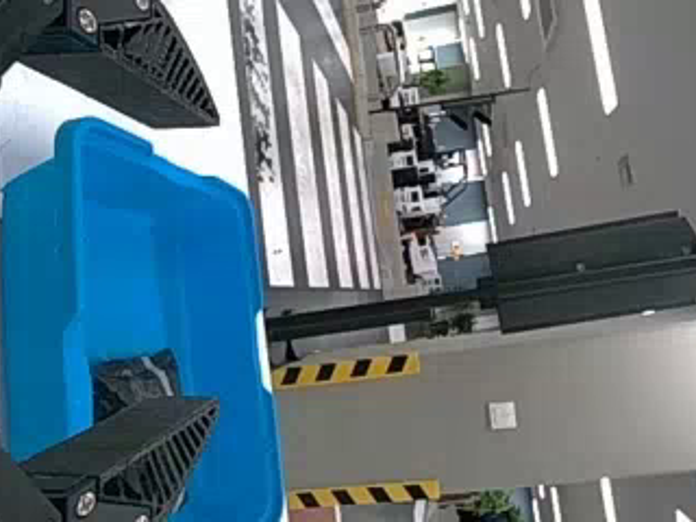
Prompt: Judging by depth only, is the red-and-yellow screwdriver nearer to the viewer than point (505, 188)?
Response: Red-and-yellow screwdriver not found

